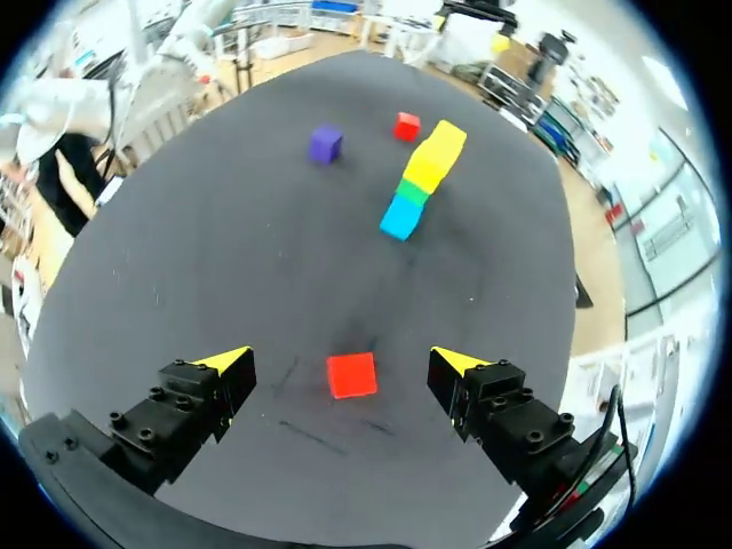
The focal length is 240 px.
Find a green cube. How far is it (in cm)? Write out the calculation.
Position in the image: (407, 189)
Opposite edges: (398, 185), (426, 199)
Size in the image = sqrt((426 - 398)**2 + (199 - 185)**2) = 31 px
True size ~ 2.8 cm
Distance from the camera = focal length * true size / size in the image = 240 * 2.8 / 31 = 21.7 cm
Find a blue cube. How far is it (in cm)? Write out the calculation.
Position in the image: (403, 216)
Opposite edges: (386, 210), (415, 225)
Size in the image = sqrt((415 - 386)**2 + (225 - 210)**2) = 33 px
True size ~ 3.1 cm
Distance from the camera = focal length * true size / size in the image = 240 * 3.1 / 33 = 22.5 cm
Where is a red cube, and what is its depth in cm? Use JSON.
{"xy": [351, 372], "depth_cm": 15.6}
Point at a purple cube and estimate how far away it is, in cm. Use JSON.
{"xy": [326, 137], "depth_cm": 24.6}
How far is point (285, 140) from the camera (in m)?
0.277
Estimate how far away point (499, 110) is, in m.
2.227
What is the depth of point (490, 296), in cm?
23.6
